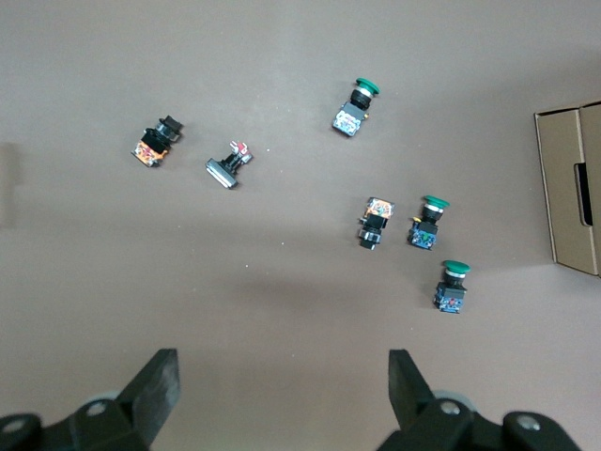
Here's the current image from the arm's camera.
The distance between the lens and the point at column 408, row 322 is 23.3 inches.
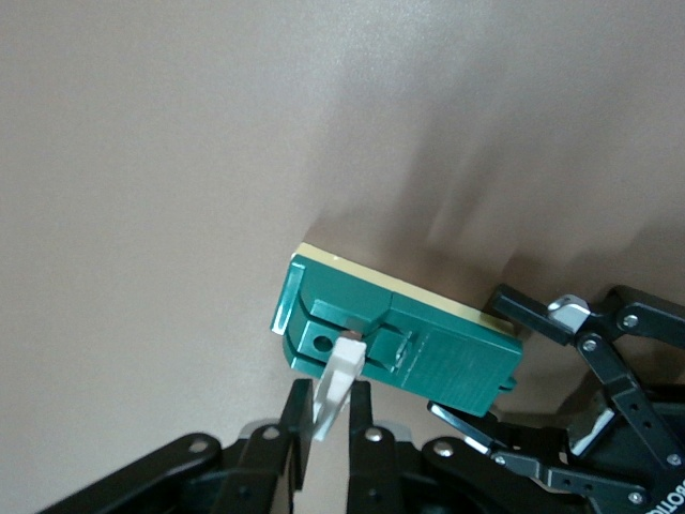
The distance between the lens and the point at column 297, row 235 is 8.5 inches.
